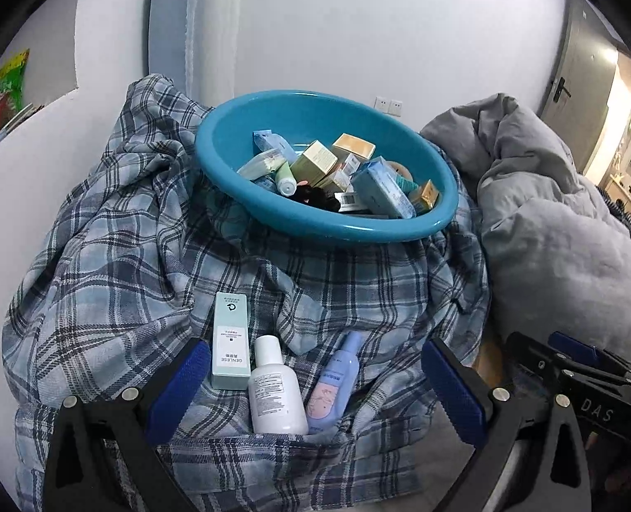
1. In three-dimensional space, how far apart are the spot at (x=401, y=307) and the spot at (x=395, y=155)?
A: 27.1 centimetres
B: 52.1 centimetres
A
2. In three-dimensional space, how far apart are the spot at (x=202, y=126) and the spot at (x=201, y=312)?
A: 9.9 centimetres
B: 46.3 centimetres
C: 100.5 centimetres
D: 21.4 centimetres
D
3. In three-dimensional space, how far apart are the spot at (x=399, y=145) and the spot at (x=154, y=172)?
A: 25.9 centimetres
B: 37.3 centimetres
B
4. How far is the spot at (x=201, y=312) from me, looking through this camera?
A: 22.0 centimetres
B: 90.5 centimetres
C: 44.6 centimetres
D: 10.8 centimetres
A
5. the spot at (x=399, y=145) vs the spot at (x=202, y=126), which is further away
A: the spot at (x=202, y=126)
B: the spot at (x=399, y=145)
B
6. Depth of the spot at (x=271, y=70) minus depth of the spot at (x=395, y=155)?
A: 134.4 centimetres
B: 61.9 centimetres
B
